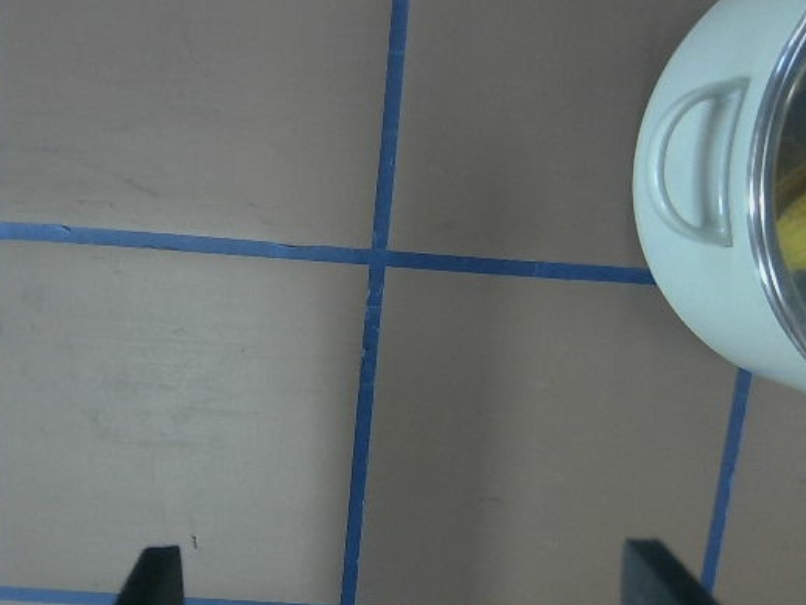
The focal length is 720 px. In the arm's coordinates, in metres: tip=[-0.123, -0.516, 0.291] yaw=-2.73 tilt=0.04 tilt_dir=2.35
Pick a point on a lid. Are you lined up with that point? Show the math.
Lid: pixel (791, 290)
Spot straight below the gripper: (353, 325)
Error right in the image ≈ 0.186 m
Error up in the image ≈ 0.038 m
Image right, in the arm's axes = (cos(yaw), sin(yaw)) = (cos(-2.73), sin(-2.73)) = (-0.916, -0.400)
Image up, in the arm's axes = (-sin(yaw), cos(yaw)) = (0.400, -0.916)
Move = error right × image right + error up × image up = 0.186 × (-0.916, -0.400) + 0.038 × (0.400, -0.916) = (-0.155, -0.109) m
Goal = tip + move = (-0.123, -0.516) + (-0.155, -0.109) = (-0.278, -0.625) m
Distance to move = √((-0.155)² + (-0.109)²) = 0.189 m
Lined up (within 0.02 m)? 0.189 ≥ 0.02, so no
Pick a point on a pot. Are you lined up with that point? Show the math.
Pot: pixel (735, 143)
Spot straight below the gripper: (353, 325)
Error right in the image ≈ 0.161 m
Error up in the image ≈ 0.101 m
Image right, in the arm's axes = (cos(yaw), sin(yaw)) = (cos(-2.73), sin(-2.73)) = (-0.916, -0.400)
Image up, in the arm's axes = (-sin(yaw), cos(yaw)) = (0.400, -0.916)
Move = error right × image right + error up × image up = 0.161 × (-0.916, -0.400) + 0.101 × (0.400, -0.916) = (-0.107, -0.157) m
Goal = tip + move = (-0.123, -0.516) + (-0.107, -0.157) = (-0.230, -0.673) m
Distance to move = √((-0.107)² + (-0.157)²) = 0.190 m
Lined up (within 0.02 m)? 0.190 ≥ 0.02, so no
